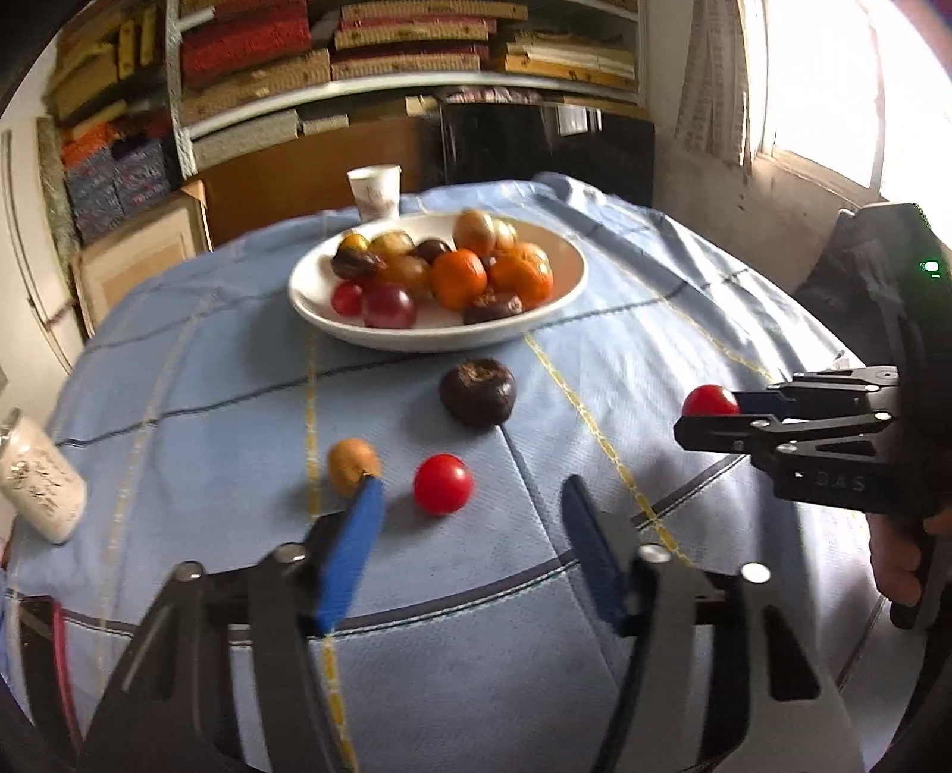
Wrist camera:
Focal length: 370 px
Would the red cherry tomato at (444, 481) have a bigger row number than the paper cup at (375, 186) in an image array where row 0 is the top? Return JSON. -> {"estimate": "yes"}
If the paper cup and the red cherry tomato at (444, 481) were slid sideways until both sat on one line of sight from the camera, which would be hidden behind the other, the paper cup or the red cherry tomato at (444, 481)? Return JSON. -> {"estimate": "the paper cup"}
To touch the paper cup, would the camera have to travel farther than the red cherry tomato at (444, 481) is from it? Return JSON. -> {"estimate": "yes"}
